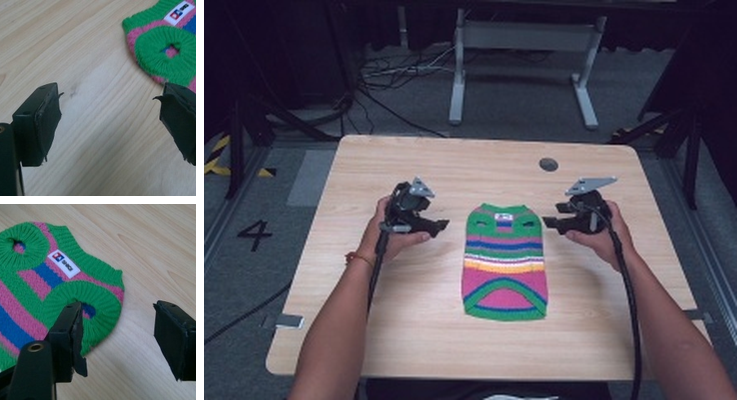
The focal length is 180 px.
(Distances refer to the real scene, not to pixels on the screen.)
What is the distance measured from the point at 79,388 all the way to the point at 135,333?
2.63 inches

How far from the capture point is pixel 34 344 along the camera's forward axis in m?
0.070

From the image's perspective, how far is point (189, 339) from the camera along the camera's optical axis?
6.7 centimetres

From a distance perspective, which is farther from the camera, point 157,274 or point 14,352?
point 157,274

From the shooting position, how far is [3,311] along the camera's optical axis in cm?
16.5

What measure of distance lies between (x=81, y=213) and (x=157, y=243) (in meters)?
0.109

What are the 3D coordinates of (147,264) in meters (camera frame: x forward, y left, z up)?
(0.199, -0.056, 0.043)

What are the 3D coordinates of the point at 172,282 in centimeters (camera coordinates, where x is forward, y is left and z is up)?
(18.7, -8.0, 2.1)

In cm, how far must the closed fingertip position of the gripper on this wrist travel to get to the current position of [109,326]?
5.3

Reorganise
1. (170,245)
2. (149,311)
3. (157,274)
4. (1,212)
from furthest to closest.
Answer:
(1,212), (170,245), (157,274), (149,311)

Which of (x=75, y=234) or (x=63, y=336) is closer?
(x=63, y=336)

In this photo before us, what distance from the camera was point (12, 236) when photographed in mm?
207

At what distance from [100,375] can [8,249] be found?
164 mm

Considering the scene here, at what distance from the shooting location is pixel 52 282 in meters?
0.181

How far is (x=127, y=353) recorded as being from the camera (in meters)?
0.154

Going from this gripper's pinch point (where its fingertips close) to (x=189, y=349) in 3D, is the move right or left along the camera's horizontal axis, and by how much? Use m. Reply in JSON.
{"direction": "right", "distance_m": 0.023}

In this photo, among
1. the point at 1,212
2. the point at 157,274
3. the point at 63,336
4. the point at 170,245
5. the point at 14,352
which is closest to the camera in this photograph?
the point at 63,336

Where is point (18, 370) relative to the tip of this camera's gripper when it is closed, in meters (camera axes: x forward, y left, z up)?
(-0.054, 0.038, -0.015)

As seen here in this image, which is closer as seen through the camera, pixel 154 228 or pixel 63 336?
pixel 63 336

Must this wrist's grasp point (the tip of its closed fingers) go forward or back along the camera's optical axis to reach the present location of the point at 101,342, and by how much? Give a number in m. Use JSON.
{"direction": "forward", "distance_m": 0.046}

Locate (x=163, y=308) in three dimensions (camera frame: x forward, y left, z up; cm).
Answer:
(9.0, -3.3, -0.4)

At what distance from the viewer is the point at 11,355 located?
14.8cm

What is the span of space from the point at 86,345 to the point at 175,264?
0.135 meters

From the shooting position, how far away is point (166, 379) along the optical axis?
14.5 centimetres

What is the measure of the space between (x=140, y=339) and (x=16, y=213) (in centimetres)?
22.3

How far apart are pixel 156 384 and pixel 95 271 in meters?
0.122

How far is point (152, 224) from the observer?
23.0 cm
